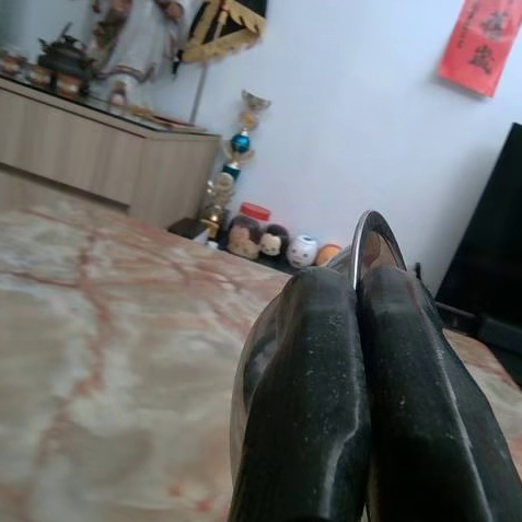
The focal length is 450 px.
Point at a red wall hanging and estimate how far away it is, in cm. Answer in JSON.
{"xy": [484, 38], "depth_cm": 137.7}
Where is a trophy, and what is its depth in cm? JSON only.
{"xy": [241, 143], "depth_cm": 146.1}
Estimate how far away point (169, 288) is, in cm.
60.5
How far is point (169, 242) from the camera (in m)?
0.79
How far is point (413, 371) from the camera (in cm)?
6.2
